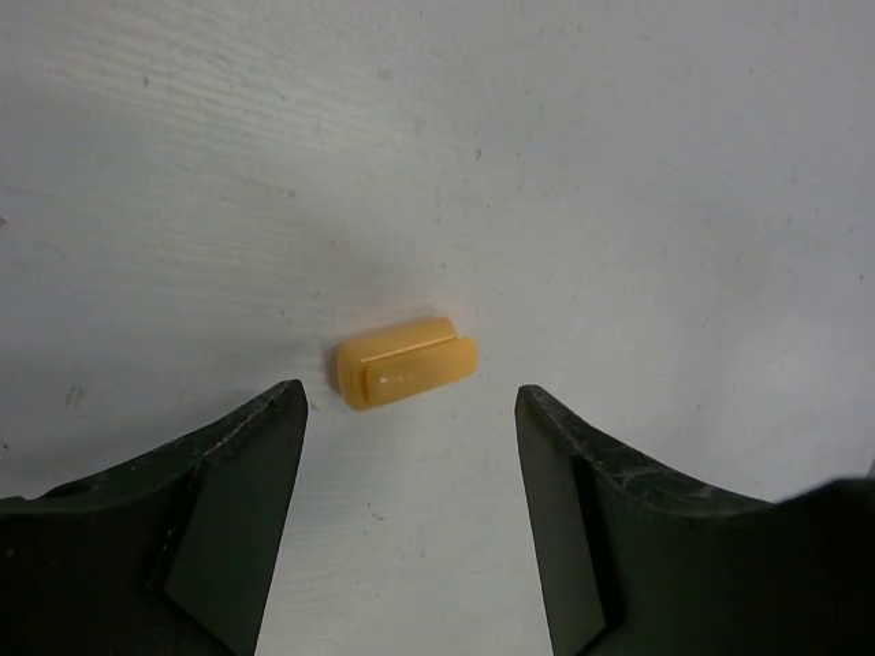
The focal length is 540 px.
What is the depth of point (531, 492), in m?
0.126
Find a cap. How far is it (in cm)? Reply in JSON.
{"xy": [408, 362], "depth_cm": 17.2}
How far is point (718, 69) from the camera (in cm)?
22.9
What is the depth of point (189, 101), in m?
0.131
